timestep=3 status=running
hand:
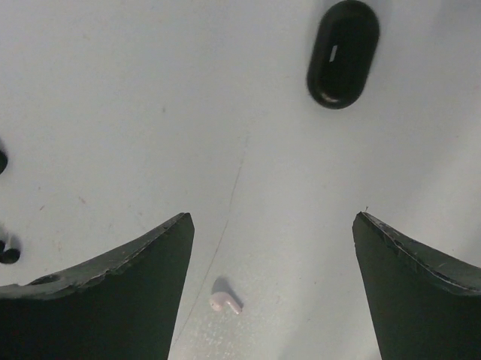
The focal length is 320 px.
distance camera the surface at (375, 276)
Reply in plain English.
I'd say 11.3cm.
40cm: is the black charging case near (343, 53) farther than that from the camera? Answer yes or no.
No
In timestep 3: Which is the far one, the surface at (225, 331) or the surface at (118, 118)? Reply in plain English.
The surface at (225, 331) sits farther back.
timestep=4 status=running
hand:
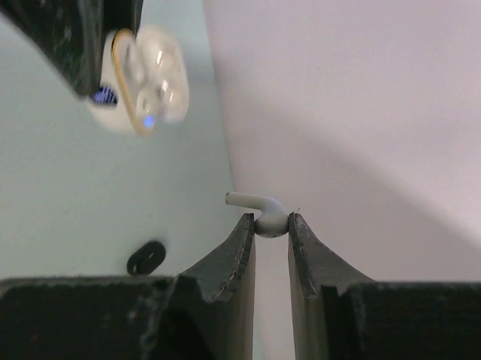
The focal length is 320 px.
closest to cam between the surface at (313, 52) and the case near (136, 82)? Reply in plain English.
The case near (136, 82), it seems.
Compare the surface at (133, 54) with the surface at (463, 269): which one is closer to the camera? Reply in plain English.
The closer one is the surface at (133, 54).
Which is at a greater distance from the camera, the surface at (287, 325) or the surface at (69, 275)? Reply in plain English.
My answer is the surface at (287, 325).
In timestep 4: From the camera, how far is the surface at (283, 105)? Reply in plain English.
Maybe 63.3cm.
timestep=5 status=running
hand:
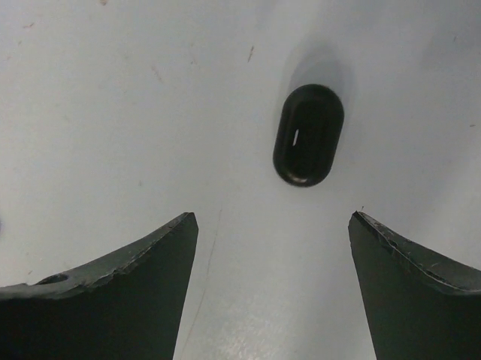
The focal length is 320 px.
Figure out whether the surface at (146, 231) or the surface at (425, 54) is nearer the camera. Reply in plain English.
The surface at (425, 54) sits closer.
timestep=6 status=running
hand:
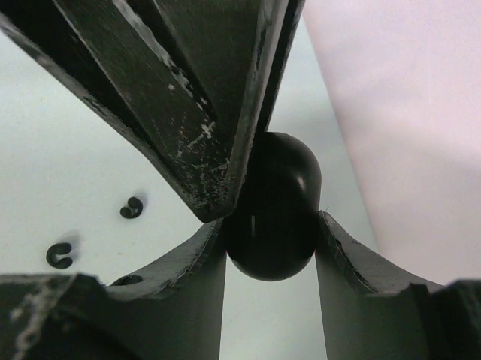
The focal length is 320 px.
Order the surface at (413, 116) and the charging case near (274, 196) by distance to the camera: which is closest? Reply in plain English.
Going with the charging case near (274, 196).
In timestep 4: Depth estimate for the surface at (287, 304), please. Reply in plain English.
Its depth is about 72.6cm.
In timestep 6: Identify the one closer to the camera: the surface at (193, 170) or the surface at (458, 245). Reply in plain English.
Looks like the surface at (193, 170).
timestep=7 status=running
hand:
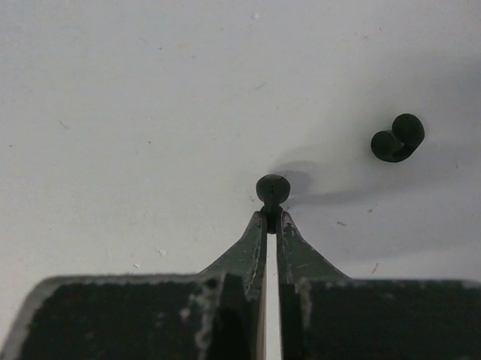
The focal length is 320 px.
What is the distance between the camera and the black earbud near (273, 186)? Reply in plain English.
Roughly 14.7cm from the viewpoint.
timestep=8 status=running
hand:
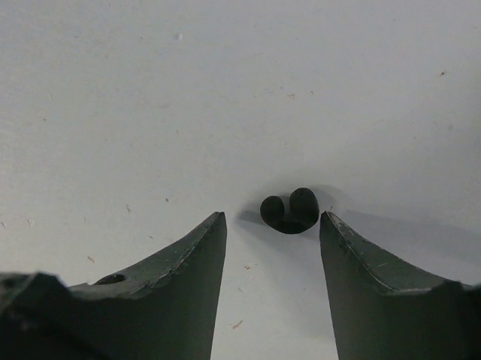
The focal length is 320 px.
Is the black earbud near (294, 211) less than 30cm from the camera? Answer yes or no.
Yes
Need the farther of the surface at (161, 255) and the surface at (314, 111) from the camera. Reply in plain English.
That's the surface at (314, 111).
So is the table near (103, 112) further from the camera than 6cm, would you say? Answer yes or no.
Yes
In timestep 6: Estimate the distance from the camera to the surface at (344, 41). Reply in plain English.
That's 63.6cm.
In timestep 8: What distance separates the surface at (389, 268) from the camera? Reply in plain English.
Approximately 7.8cm.
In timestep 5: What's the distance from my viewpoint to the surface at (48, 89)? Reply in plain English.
The camera is 25.1cm from the surface at (48, 89).
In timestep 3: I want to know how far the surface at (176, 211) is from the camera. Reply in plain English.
It's about 27.3cm away.
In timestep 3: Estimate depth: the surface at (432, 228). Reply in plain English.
The camera is 24.4cm from the surface at (432, 228).
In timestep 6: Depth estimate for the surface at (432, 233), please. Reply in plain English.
It's 58.0cm away.
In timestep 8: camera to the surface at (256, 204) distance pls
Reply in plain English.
Approximately 15.6cm.
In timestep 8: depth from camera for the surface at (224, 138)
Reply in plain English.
The surface at (224, 138) sits about 14.8cm away.
